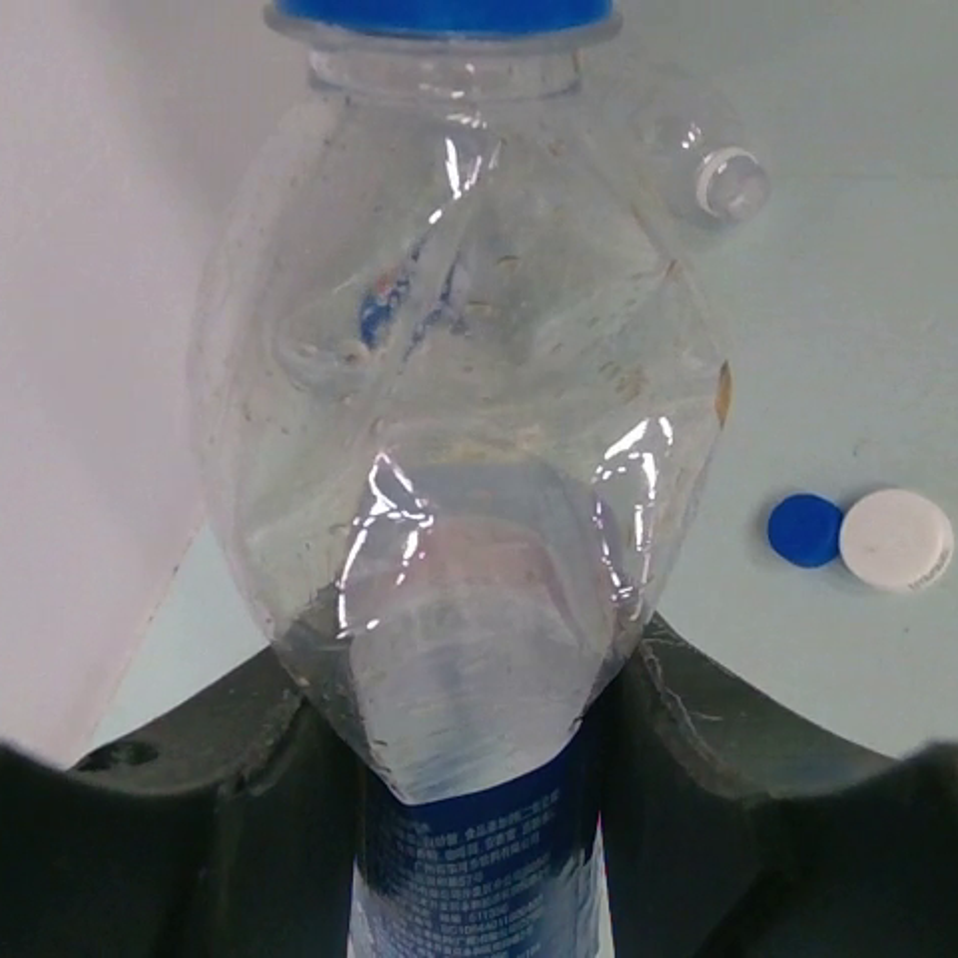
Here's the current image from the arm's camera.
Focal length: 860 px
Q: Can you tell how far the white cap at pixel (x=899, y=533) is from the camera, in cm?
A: 32.5 centimeters
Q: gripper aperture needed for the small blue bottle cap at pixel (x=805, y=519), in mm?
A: 29 millimeters
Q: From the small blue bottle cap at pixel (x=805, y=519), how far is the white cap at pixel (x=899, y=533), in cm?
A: 3.9 centimeters
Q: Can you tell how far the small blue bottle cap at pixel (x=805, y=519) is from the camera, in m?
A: 0.354 meters
